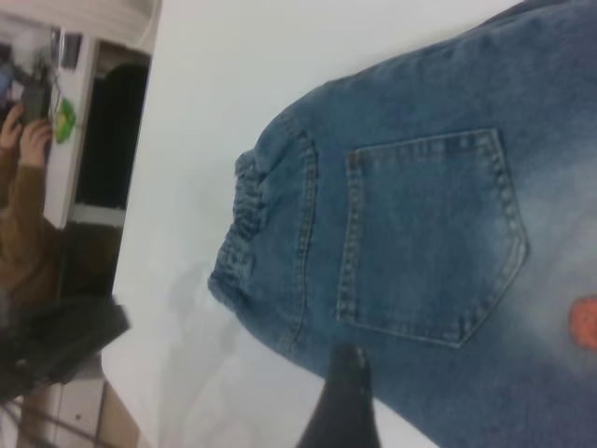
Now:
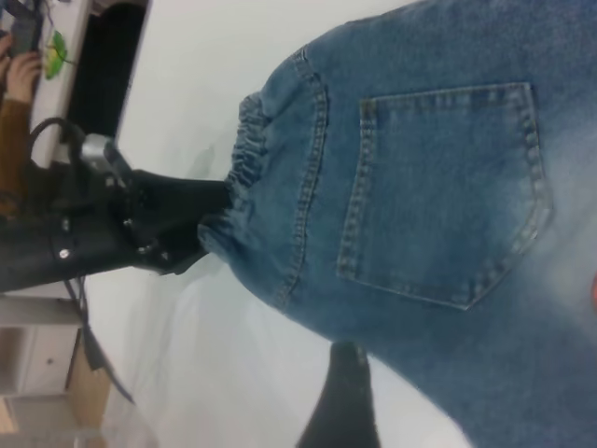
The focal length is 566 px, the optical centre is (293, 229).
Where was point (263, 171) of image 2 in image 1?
[262, 224]
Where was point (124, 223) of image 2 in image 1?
moved
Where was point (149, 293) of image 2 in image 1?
[164, 347]
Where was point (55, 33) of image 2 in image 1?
[63, 99]
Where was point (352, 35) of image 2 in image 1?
[332, 94]
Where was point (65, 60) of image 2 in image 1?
[74, 124]
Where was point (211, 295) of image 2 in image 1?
[222, 346]
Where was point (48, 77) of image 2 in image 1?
[58, 141]
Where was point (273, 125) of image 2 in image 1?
[268, 180]
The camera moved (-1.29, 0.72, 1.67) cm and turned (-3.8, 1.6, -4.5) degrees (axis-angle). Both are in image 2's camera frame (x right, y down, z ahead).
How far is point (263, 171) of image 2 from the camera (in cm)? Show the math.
Same point in image 1: (262, 224)
Lens distortion: small
Without the rotation = (262, 224) rotated by (3.8, -1.6, 4.5) degrees = (248, 183)
Disparity in x = 248 - 263 = -15 px
Pixels from centre = 248 - 293 = -45 px
Depth = (focal length * move right - pixels from centre * move ahead) / disparity = (566 * (-1.29) - (-45) * 1.67) / (-15) = (-730.14 - (-75.15)) / (-15) = -654.99 / (-15) = 43.7 cm
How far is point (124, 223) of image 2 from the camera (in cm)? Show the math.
Same point in image 1: it moved, so can't triangulate
Estimated depth ~ 40.0 cm
